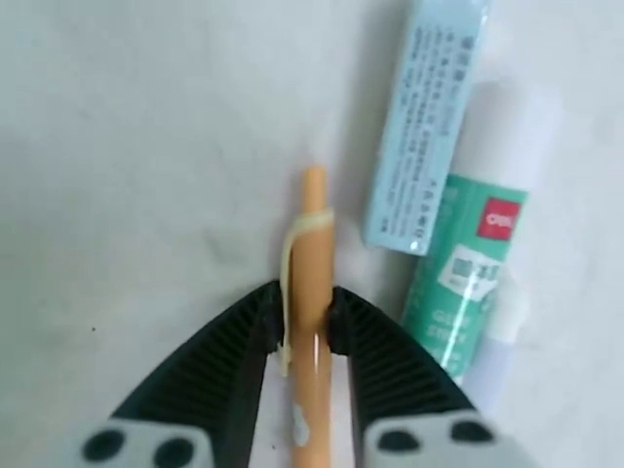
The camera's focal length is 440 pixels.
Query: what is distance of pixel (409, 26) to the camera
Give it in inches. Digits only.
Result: 3.8
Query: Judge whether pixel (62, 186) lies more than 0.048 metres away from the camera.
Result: Yes
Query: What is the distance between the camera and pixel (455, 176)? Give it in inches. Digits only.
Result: 4.0
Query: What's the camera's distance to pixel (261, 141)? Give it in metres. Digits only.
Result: 0.106
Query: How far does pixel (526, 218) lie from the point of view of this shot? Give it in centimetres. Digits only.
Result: 11.5
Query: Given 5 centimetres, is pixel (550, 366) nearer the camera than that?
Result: No
